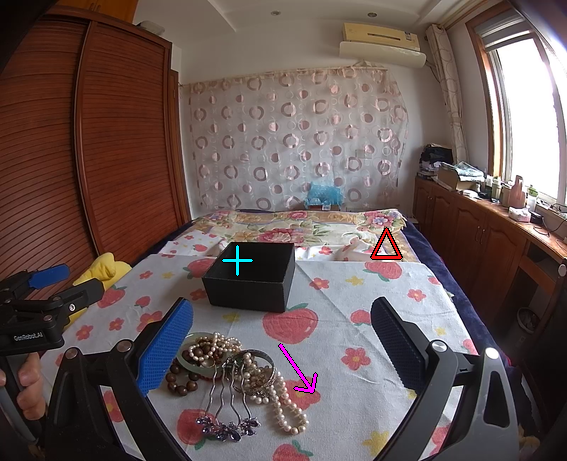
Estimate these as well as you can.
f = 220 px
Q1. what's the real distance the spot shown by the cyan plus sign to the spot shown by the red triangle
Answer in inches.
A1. I'd say 36.9 in.

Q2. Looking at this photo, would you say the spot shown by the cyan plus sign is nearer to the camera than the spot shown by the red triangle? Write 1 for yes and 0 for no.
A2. 1

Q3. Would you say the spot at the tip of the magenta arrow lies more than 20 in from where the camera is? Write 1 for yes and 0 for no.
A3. 0

